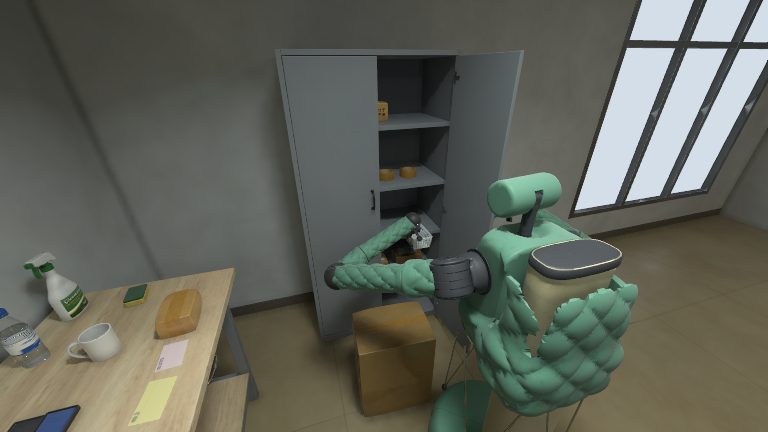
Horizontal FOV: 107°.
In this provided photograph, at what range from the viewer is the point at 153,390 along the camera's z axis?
0.841 m

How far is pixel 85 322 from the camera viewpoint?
42.36 inches

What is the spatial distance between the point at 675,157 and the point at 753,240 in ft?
4.245

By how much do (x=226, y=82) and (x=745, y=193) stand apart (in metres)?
5.564

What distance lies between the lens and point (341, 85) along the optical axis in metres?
1.334

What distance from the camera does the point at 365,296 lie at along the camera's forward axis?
6.374ft

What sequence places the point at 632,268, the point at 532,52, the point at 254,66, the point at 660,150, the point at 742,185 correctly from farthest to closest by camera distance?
the point at 742,185
the point at 660,150
the point at 632,268
the point at 532,52
the point at 254,66

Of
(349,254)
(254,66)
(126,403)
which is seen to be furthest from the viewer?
(254,66)

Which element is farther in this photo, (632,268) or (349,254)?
(632,268)

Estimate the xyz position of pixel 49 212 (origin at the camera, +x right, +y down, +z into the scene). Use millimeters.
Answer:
(-1405, -15, 1198)

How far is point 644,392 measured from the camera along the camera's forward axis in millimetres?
1683

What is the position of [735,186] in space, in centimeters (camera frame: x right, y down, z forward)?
(432.0, -36.3, 350.5)

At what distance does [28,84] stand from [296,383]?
6.320ft

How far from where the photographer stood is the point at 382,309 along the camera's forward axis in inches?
62.38

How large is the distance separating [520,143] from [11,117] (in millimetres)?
2835

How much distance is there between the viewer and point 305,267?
224.5 centimetres

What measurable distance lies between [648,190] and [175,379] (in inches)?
170.06

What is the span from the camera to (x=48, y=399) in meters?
0.822

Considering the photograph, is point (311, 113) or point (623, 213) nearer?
point (311, 113)

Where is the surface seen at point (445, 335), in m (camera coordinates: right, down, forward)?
(0.445, 0.864, 2.063)

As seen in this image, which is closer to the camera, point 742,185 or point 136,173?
point 136,173

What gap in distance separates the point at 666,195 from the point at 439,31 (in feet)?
10.805

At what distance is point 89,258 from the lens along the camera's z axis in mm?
1373
